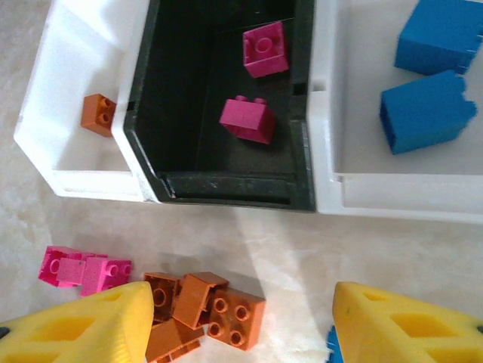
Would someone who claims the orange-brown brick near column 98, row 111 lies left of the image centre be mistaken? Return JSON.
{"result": "no"}

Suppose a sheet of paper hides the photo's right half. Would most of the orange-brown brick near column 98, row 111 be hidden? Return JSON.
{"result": "no"}

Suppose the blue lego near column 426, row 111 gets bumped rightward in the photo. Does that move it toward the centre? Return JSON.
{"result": "no"}

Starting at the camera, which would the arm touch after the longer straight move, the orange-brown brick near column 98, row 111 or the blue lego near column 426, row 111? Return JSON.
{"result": "the orange-brown brick"}

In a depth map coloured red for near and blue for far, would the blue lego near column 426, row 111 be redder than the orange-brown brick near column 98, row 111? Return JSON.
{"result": "yes"}

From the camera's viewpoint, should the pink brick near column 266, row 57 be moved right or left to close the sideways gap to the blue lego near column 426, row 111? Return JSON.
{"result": "right"}

